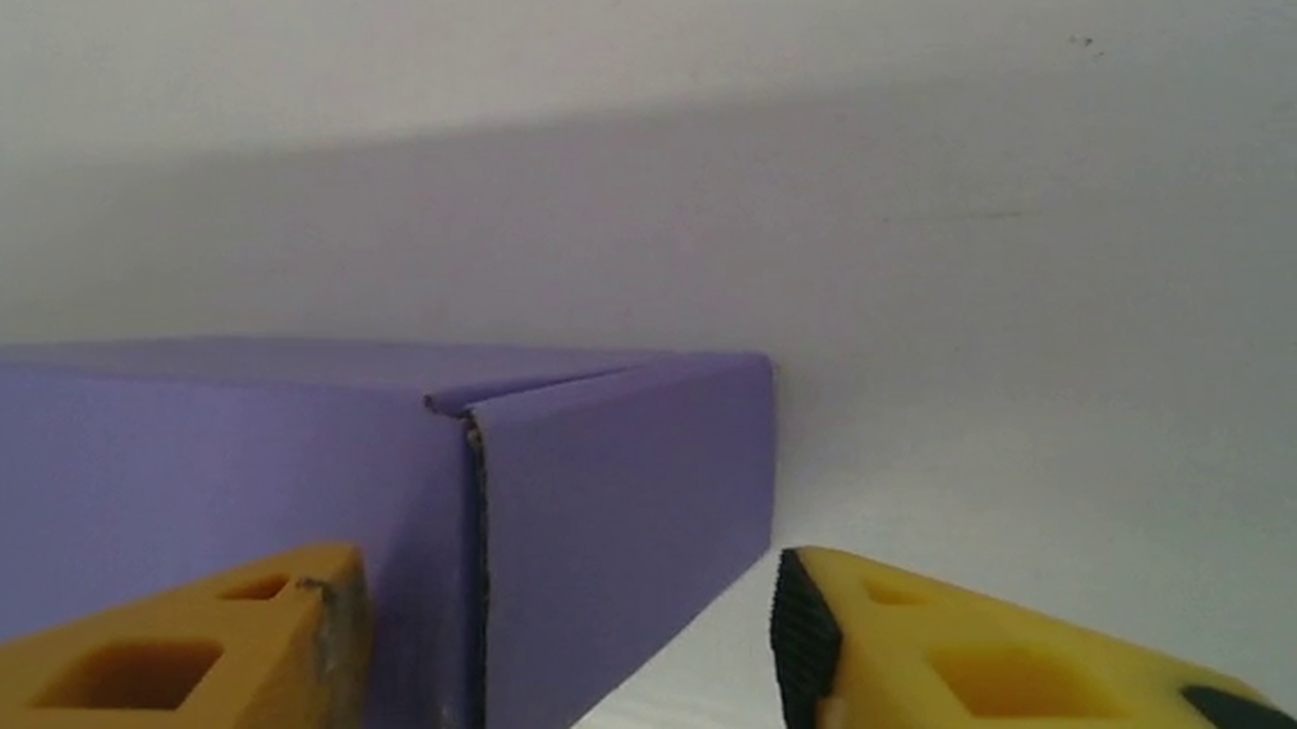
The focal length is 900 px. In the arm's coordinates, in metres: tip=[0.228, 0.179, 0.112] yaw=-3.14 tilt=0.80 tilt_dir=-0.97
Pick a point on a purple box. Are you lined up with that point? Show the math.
Purple box: pixel (548, 507)
Spot straight below the gripper: (829, 513)
Error right in the picture ~ -0.005 m
Error up in the picture ~ 0.009 m
Picture right, in the arm's axes = (cos(yaw), sin(yaw)) = (cos(-3.14), sin(-3.14)) = (-1.000, -0.002)
Picture up, in the arm's axes = (-sin(yaw), cos(yaw)) = (0.002, -1.000)
Move = error right * picture right + error up * picture up = -0.005 * (-1.000, -0.002) + 0.009 * (0.002, -1.000) = (0.005, -0.009) m
Target = tip + move = (0.228, 0.179) + (0.005, -0.009) = (0.233, 0.170) m
Distance to move = sqrt(0.005**2 + (-0.009)**2) = 0.010 m
Lined up (within 0.02 m)? 0.010 < 0.02, so yes
